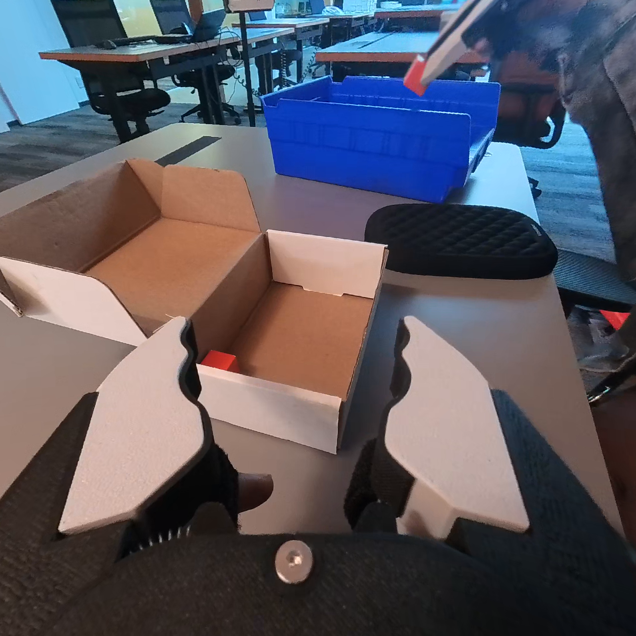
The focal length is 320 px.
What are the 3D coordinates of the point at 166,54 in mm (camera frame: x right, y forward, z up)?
(-920, 1998, 1564)

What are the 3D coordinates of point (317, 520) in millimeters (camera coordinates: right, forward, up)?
(-1, 161, -106)

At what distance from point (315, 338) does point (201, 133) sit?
2.256 ft

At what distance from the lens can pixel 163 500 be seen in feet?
0.192

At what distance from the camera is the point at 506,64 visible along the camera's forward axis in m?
1.614

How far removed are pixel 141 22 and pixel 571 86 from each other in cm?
581.2

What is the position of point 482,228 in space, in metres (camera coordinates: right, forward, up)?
(0.169, 0.356, 0.089)

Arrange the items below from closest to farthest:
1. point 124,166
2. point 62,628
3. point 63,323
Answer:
point 62,628 < point 63,323 < point 124,166

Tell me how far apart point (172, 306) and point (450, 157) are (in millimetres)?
365

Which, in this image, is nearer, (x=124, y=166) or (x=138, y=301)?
(x=138, y=301)

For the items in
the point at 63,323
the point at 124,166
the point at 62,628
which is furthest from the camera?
the point at 124,166

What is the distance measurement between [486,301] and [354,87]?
0.489 m

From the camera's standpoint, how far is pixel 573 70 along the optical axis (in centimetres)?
32.2

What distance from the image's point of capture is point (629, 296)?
1.304ft

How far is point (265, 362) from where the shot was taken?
237 millimetres

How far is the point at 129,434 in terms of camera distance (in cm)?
7.0

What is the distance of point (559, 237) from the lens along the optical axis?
1883mm

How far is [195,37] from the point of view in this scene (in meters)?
2.300

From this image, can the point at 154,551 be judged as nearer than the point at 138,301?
Yes

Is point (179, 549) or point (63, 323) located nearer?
point (179, 549)

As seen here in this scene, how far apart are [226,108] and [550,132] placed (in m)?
3.227

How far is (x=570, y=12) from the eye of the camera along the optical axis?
12.13 inches

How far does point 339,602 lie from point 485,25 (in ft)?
1.460
